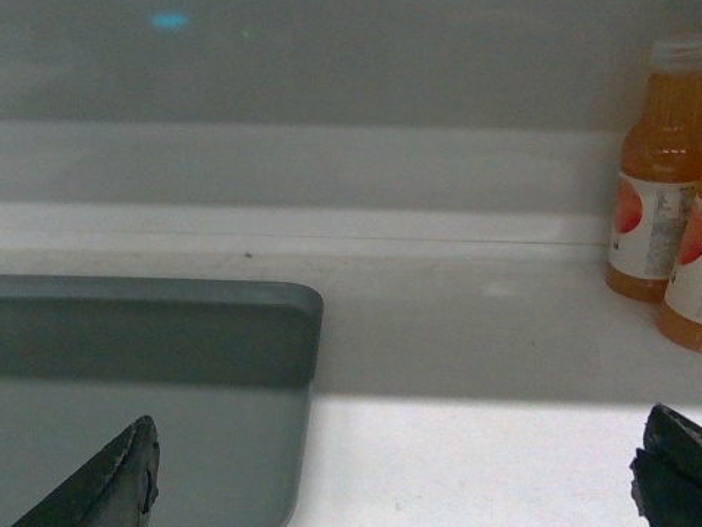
**Is it the spot at column 132, row 495 or the spot at column 110, row 244 that's farther from the camera?**
the spot at column 110, row 244

**Is it the spot at column 382, row 474 or the spot at column 447, row 361 that's farther from the camera?**
the spot at column 447, row 361

**Is it the spot at column 589, row 254 or the spot at column 482, row 471 that's farther from the camera?**
the spot at column 589, row 254

**Please tell me the depth of the spot at column 253, row 228 as seen from the camera. [cm]**
54.0 centimetres

